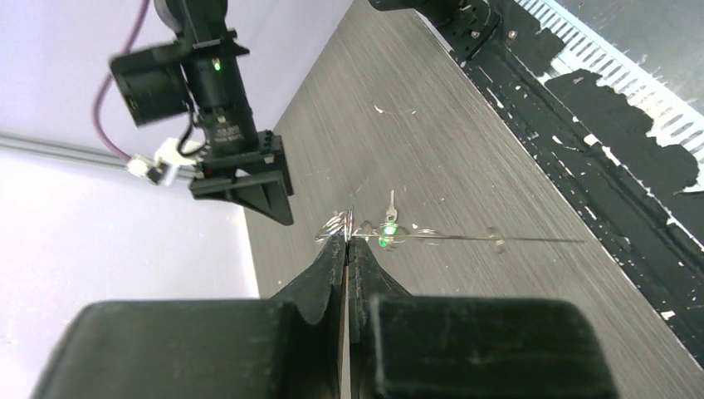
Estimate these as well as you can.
In camera coordinates, pixel (500, 76) has a depth of 46.7 cm.
The range from the camera to pixel (668, 234) is 31.7 cm.
The range from the camera to pixel (305, 233) is 78.3 cm.
Pixel (634, 78) lies at roughly 35.1 cm from the camera.
Pixel (46, 84) sits 74.0 cm from the camera.
